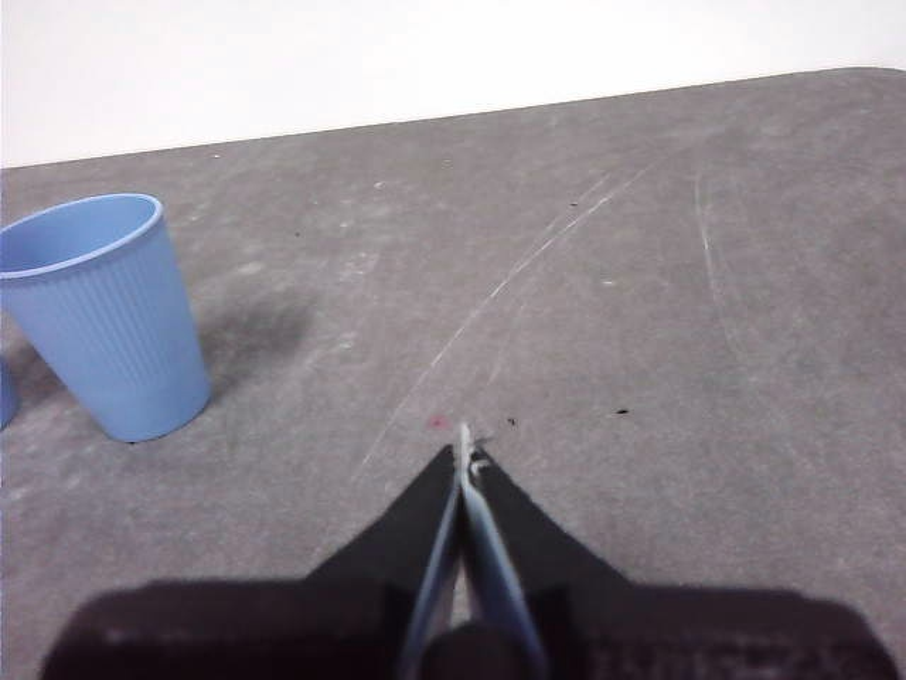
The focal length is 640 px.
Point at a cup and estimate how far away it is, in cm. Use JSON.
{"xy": [106, 320], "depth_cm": 28.0}
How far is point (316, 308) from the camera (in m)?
0.41
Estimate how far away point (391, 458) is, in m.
0.29
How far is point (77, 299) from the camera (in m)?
0.27
